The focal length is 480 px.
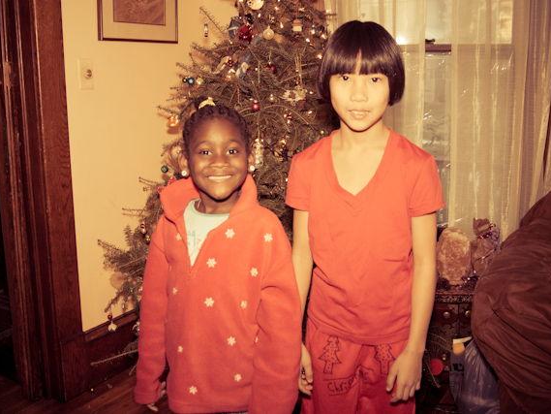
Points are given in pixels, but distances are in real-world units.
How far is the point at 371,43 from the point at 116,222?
66.6 inches

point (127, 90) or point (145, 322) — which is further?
point (127, 90)

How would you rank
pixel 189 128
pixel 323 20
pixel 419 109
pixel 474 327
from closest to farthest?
pixel 189 128 < pixel 474 327 < pixel 323 20 < pixel 419 109

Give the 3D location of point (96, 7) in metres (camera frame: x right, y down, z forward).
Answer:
(-0.81, -0.91, 2.17)

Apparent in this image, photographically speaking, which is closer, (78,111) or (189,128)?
(189,128)

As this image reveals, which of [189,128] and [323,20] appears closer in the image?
[189,128]

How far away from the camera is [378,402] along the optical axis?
129cm

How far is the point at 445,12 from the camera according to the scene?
8.26 ft

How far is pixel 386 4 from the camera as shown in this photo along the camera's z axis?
2488mm

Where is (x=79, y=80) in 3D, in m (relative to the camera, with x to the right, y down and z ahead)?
(-0.88, -0.56, 2.14)

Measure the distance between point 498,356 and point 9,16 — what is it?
2.25 metres

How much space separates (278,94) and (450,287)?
1.25 meters

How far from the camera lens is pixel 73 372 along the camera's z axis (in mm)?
2253

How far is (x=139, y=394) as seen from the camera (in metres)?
1.30

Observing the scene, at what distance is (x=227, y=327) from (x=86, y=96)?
148 centimetres

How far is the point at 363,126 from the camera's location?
1.20 metres

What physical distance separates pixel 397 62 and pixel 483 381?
1.39 metres

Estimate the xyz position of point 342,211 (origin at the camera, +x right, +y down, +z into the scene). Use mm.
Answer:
(174, 13, 1243)

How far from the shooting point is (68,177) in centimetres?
212

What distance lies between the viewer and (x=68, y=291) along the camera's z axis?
2.19m

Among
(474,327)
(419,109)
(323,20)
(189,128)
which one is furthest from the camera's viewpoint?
(419,109)

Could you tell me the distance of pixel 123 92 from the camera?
2352mm

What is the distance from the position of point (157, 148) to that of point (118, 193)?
34 centimetres
